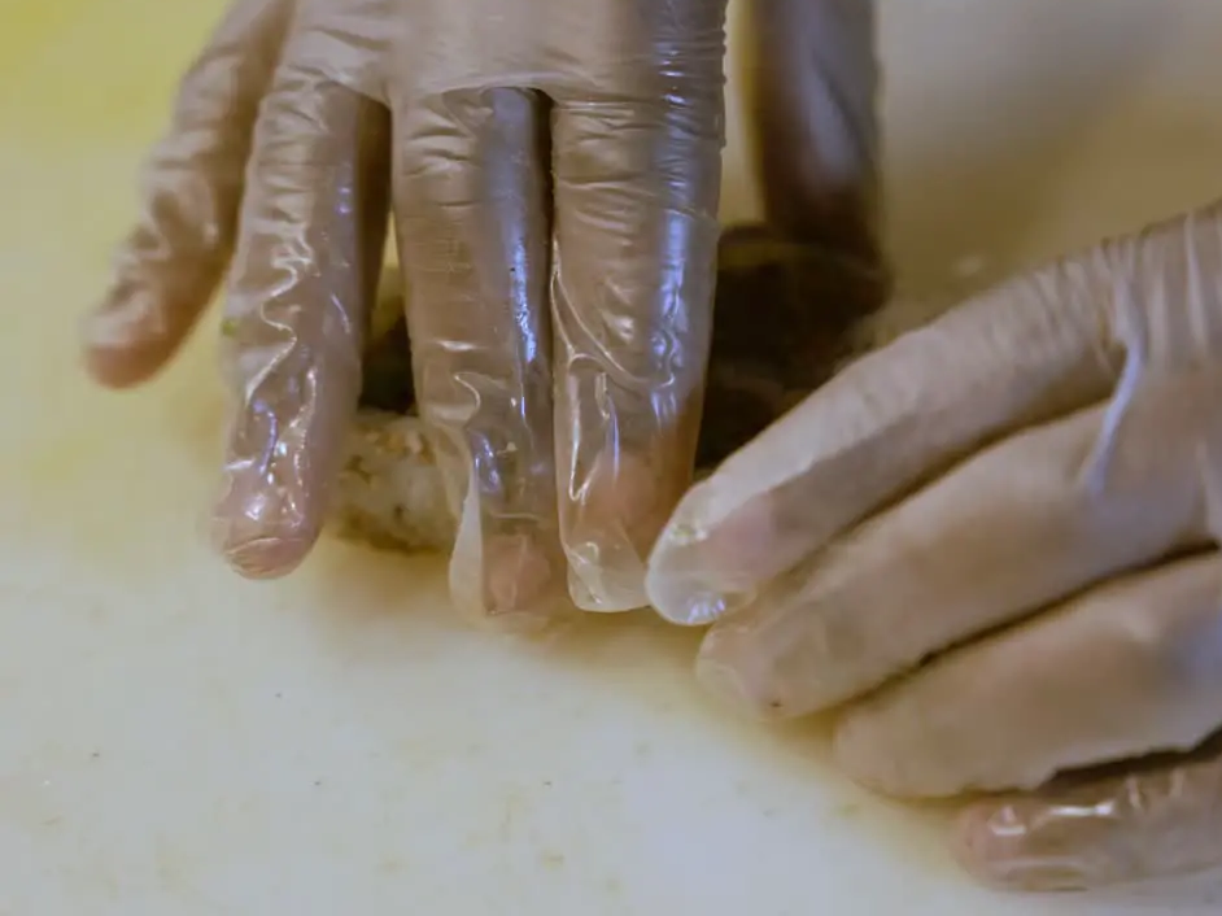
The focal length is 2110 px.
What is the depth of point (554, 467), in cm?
29.1
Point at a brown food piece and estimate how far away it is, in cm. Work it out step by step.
Pixel: (740, 389)
Endpoints: (341, 479), (878, 289)
Apparent size = sqrt((878 - 341)^2 + (479 - 289)^2) = 570 px
Physical size ≈ 8.5 cm
Depth = focal length * physical size / apparent size = 2110 * 8.5 / 570 = 31.5 cm
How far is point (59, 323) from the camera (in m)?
0.35
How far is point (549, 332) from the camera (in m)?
0.29
